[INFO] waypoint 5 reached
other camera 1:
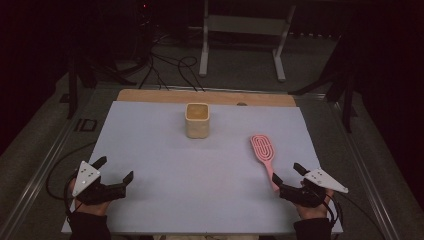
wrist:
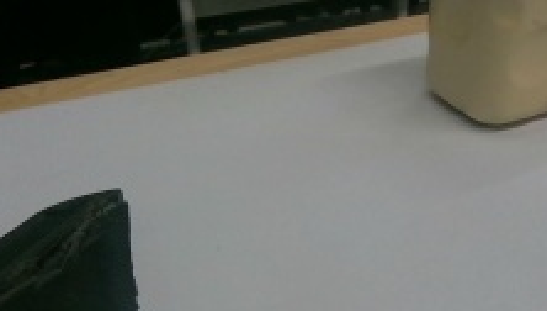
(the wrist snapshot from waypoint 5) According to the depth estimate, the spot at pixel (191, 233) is 27.7 centimetres from the camera.
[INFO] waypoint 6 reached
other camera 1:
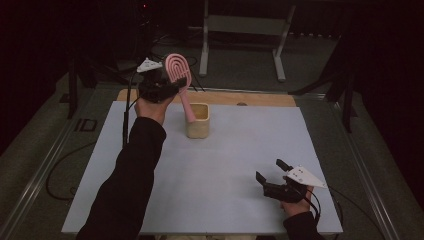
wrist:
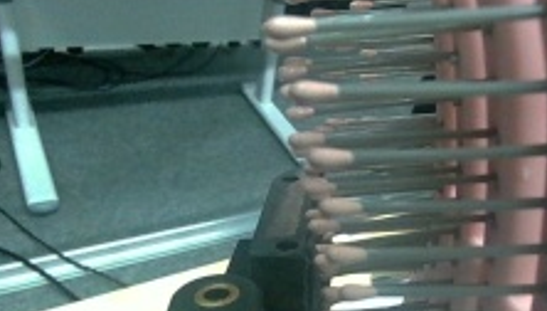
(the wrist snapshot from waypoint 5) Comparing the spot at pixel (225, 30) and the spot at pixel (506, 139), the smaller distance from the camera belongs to the spot at pixel (506, 139).
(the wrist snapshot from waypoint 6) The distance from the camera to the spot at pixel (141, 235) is 134.4 centimetres.
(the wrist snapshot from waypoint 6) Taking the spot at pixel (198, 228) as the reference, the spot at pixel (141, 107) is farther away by 42.9 centimetres.
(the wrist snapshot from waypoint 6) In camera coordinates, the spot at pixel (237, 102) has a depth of 192.1 centimetres.
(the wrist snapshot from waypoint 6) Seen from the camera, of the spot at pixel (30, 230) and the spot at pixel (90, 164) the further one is the spot at pixel (90, 164).
